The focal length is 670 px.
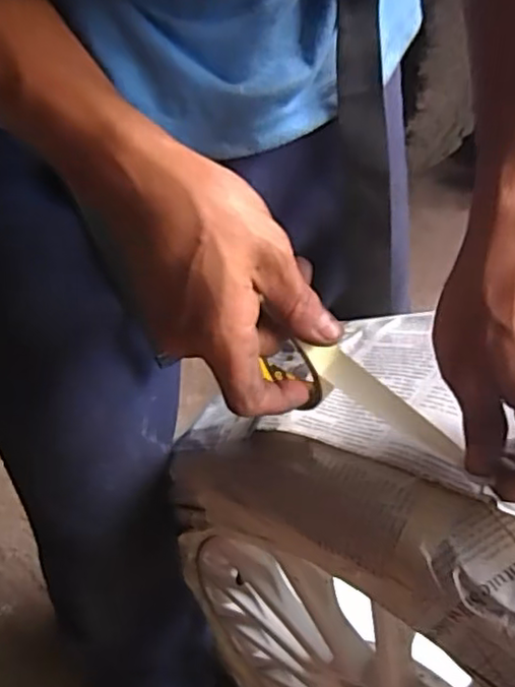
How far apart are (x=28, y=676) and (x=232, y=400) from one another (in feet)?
2.59

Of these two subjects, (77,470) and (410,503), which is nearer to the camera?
(410,503)

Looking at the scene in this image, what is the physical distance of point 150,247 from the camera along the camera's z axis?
0.917 ft

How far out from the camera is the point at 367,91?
44.0 cm

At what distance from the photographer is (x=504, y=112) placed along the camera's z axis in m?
0.30

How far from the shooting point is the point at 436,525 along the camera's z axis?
31.7 cm

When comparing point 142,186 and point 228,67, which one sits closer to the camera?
point 142,186

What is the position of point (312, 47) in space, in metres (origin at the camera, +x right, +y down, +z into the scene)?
(0.031, -0.169, 0.417)

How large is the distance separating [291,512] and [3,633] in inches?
29.79

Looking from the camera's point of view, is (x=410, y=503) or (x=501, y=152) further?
(x=410, y=503)

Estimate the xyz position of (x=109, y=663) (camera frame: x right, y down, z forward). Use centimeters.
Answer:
(-12.7, 27.5, 53.8)

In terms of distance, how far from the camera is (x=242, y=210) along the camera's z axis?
281 mm

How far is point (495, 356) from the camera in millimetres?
283

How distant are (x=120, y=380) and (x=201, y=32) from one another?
8.14 inches

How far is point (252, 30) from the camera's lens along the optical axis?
15.13 inches

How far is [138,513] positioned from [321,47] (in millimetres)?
321

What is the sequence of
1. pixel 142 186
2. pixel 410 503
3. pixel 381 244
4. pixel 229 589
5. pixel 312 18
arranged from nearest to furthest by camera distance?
pixel 142 186, pixel 410 503, pixel 312 18, pixel 381 244, pixel 229 589

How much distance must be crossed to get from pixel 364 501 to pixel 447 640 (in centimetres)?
7.8

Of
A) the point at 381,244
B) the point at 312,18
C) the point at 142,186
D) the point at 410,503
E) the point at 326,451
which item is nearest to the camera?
the point at 142,186

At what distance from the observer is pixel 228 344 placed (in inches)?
10.88

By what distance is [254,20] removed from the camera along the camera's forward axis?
383 millimetres

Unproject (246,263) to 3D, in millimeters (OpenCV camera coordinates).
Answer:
(-5, -31, 278)

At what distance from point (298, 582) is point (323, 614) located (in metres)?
0.03
